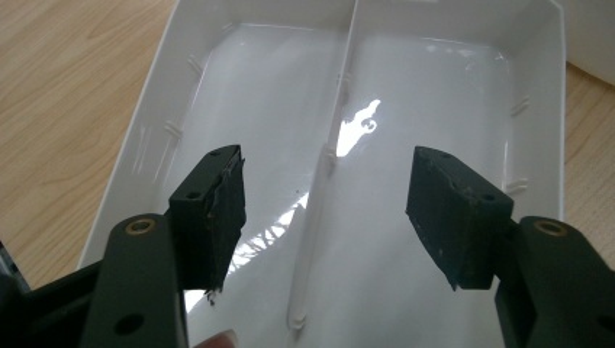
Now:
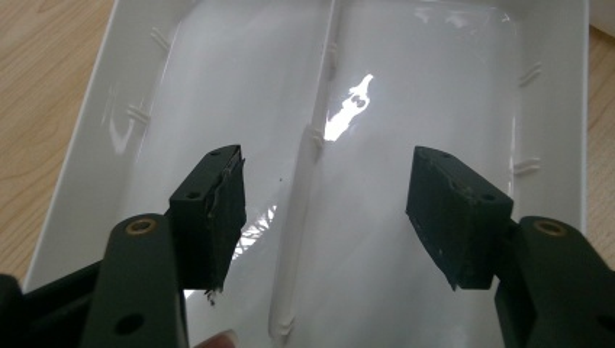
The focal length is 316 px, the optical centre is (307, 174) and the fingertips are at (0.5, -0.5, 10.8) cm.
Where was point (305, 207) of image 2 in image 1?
[319, 217]
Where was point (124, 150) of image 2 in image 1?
[159, 160]
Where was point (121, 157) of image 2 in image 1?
[156, 167]
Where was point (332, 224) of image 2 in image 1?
[343, 232]
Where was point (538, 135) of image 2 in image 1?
[526, 159]
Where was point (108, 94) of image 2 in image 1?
[149, 110]
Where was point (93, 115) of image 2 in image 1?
[138, 127]
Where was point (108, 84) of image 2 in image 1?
[151, 102]
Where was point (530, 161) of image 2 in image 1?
[519, 181]
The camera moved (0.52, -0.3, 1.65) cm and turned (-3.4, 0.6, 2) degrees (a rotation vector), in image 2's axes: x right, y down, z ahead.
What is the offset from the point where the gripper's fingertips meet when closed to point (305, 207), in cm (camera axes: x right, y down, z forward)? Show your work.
Same point in image 1: (319, 217)
Lens distortion: small
Without the rotation = (319, 217) rotated by (3.4, -0.6, -2) degrees = (317, 198)
Disparity in x = 317 - 305 = 12 px
Pixels from centre = 317 - 307 = 10 px
Depth = (focal length * move right - pixels from centre * move ahead) / disparity = (316 * 0.52 - 10 * 1.65) / 12 = (164.32 - 16.5) / 12 = 147.82 / 12 = 12.3 cm
Right of the camera = (x - centre x) * depth / focal length = (305 - 307) * 12.3 / 316 = -0.1 cm
Down from the camera = (y - centre y) * depth / focal length = (207 - 174) * 12.3 / 316 = 1.3 cm
Offset = (right, down, depth) - fingertips = (-0.1, 1.3, 12.3) - (0.5, -0.5, 10.8) = (-0.6, 1.8, 1.5) cm
Would closing now pinch that exact spot? no
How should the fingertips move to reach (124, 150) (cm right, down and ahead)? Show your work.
Same point in image 1: (159, 160)
Lens distortion: small
Without the rotation = (159, 160) rotated by (3.4, -0.6, -2) degrees = (154, 146)
Disparity in x = 154 - 124 = 30 px
Pixels from centre = 154 - 307 = -153 px
Depth = (focal length * move right - pixels from centre * move ahead) / disparity = (316 * 0.52 - (-153) * 1.65) / 30 = (164.32 - (-252.45)) / 30 = 416.77 / 30 = 13.9 cm
Right of the camera = (x - centre x) * depth / focal length = (124 - 307) * 13.9 / 316 = -8.0 cm
Down from the camera = (y - centre y) * depth / focal length = (150 - 174) * 13.9 / 316 = -1.1 cm
Offset = (right, down, depth) - fingertips = (-8.0, -1.1, 13.9) - (0.5, -0.5, 10.8) = (-8.5, -0.6, 3.1) cm
Would closing now pinch that exact spot? no
